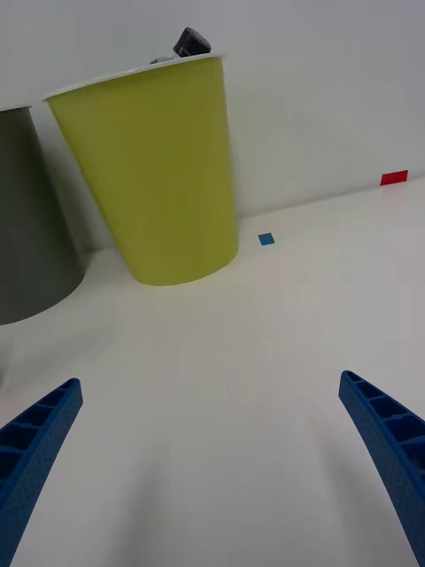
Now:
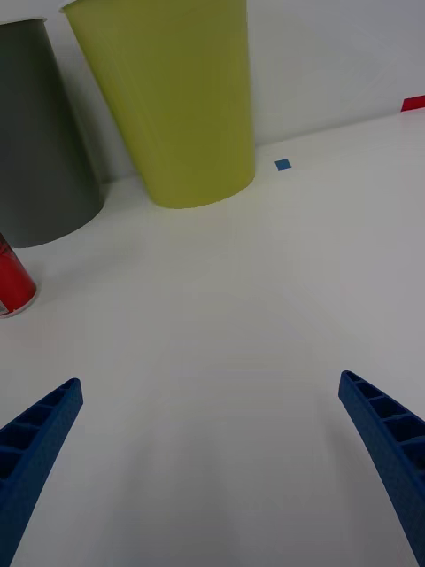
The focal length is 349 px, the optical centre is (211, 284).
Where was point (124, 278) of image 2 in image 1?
[97, 367]
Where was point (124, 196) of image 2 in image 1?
[105, 268]
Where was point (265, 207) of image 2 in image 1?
[248, 286]
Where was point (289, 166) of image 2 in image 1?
[272, 240]
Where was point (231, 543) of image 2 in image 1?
out of view
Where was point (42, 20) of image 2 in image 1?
[28, 107]
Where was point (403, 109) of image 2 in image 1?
[382, 183]
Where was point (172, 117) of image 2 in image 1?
[152, 198]
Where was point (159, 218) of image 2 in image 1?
[140, 295]
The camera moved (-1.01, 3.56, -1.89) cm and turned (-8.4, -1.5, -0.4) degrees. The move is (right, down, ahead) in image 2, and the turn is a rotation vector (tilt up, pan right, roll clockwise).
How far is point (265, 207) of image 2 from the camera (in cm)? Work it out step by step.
Same point in image 1: (248, 286)
Lens distortion: small
Corrected for the turn = (248, 286) rotated by (8.4, 1.5, 0.4) degrees = (258, 235)
Disparity in y = 235 - 207 = 28 px
Pixels from centre = 235 - 284 = -49 px
Depth = (focal length · move down - pixels from centre · move ahead) / disparity = (349 · 3.56 - (-49) · (-1.89)) / 28 = (1242.44 - 92.61) / 28 = 1149.83 / 28 = 41.1 cm
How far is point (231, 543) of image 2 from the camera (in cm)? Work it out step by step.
Same point in image 1: out of view, so can't triangulate
Depth ≈ 16.3 cm
